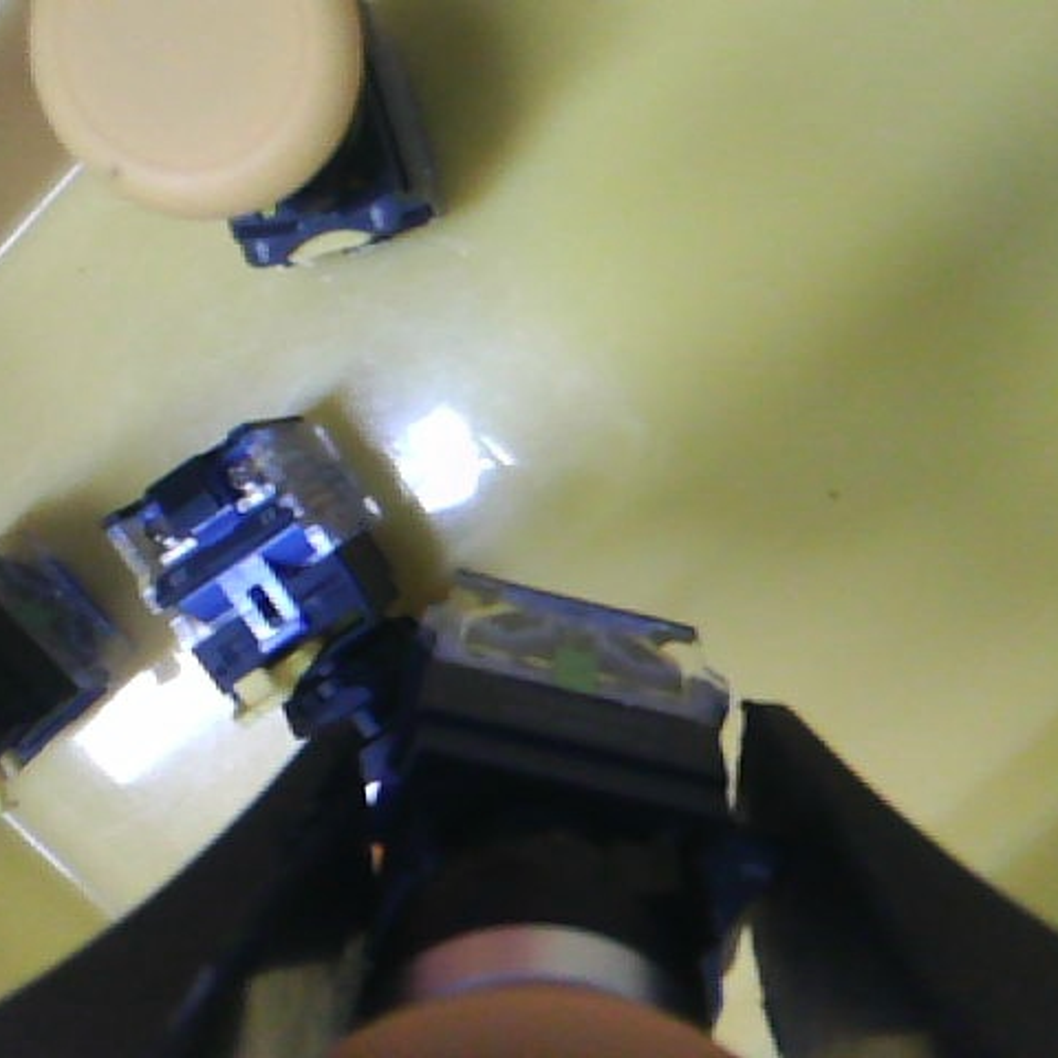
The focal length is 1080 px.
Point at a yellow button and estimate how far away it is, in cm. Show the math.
Location: (206, 104)
Edge pixels: (45, 109), (353, 109)
Apparent span = 353 − 45 = 308 px
Physical span ≈ 3.6 cm
Distance from the camera = focal length × physical span / apparent span = 1080 × 3.6 / 308 = 12.6 cm
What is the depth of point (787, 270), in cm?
20.0
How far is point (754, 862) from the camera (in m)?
0.08
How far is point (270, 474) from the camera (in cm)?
17.7
